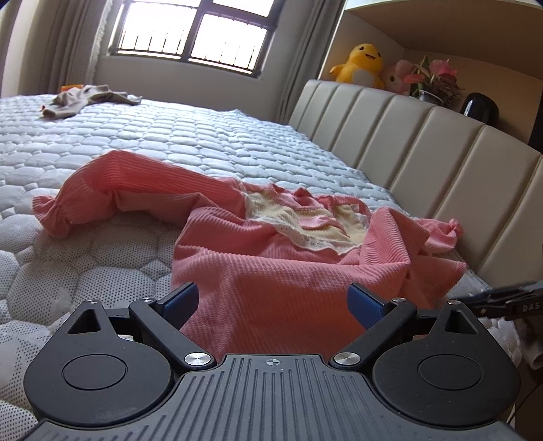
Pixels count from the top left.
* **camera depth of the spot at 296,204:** 392 mm
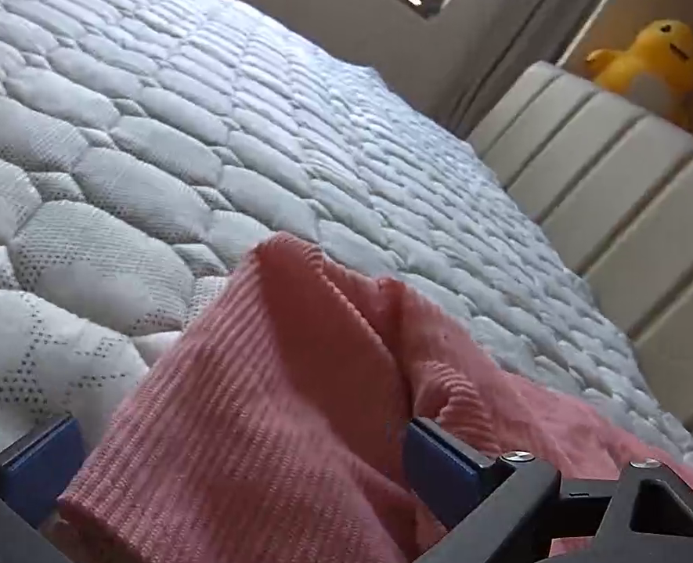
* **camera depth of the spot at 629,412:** 509 mm
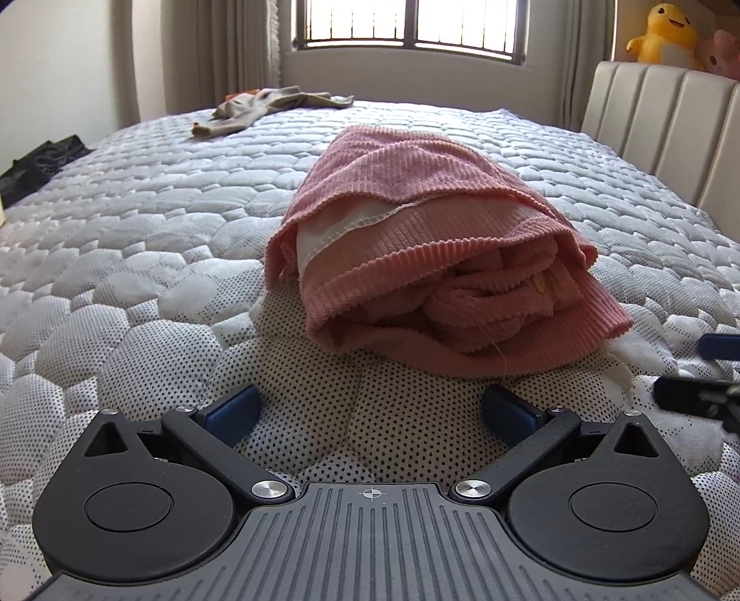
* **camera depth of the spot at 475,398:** 142 mm
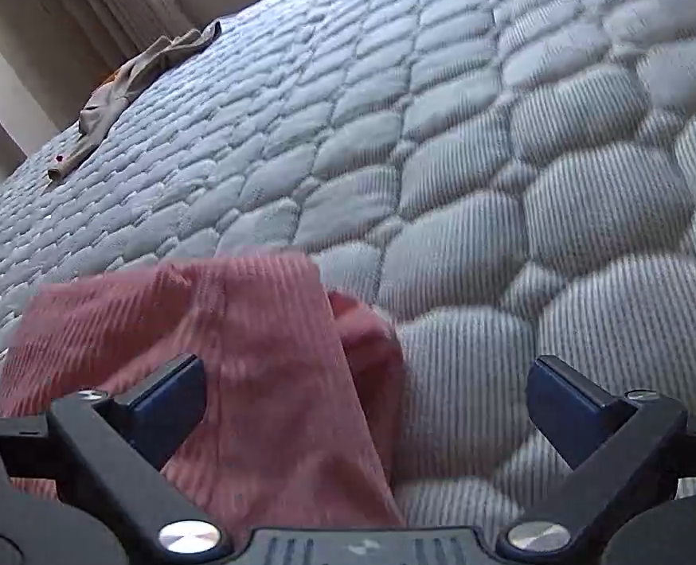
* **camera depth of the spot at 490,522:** 155 mm
